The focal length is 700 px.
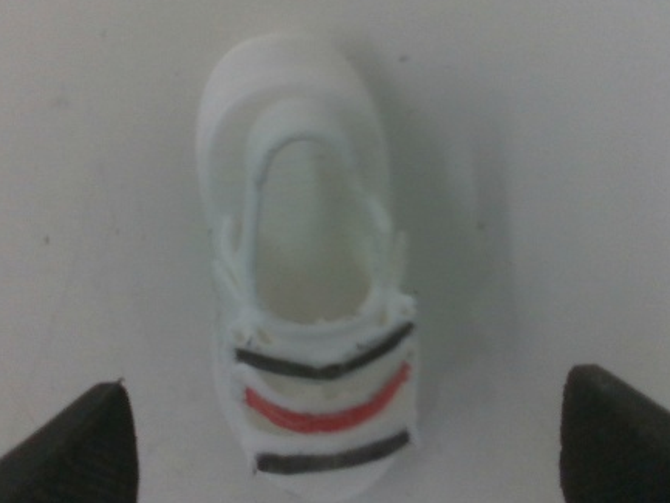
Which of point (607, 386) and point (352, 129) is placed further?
point (352, 129)

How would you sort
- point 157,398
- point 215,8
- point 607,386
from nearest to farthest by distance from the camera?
point 607,386 < point 215,8 < point 157,398

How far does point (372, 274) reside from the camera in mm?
184

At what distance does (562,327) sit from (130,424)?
14.2cm

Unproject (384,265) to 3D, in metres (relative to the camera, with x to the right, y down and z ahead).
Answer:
(0.013, 0.004, 0.180)

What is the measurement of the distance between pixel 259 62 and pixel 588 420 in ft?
0.355

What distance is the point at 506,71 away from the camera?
18.2 cm

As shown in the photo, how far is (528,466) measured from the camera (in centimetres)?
22.9

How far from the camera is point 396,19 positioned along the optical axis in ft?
0.571

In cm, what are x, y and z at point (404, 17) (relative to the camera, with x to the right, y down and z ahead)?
(1.7, -5.8, 17.4)

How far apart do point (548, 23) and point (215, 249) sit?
0.103 metres

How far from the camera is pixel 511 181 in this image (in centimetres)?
19.3

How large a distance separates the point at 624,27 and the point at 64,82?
0.143m

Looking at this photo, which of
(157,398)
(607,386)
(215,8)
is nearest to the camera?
(607,386)

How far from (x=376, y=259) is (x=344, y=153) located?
30 millimetres

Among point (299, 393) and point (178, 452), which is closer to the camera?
point (299, 393)

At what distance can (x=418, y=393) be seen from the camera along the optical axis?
21.2 centimetres

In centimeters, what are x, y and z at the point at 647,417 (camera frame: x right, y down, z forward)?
(4.2, 2.2, 9.5)

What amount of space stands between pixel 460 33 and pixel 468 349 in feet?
0.299

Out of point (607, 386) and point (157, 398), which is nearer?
point (607, 386)

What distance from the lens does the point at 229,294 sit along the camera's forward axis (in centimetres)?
17.4

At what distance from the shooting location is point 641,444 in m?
0.091

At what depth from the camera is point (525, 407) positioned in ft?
0.723
